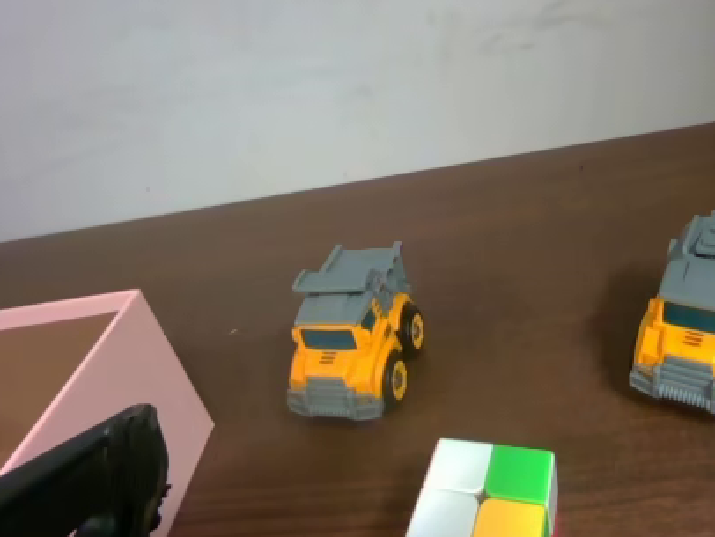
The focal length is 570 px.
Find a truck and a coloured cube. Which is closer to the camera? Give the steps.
Truck: pixel (358, 324), depth ≈ 30.7 cm
Coloured cube: pixel (486, 500), depth ≈ 21.7 cm
Depths: 21.7 < 30.7
Answer: coloured cube
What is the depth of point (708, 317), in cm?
27.5
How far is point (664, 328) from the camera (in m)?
0.29
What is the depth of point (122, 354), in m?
0.27
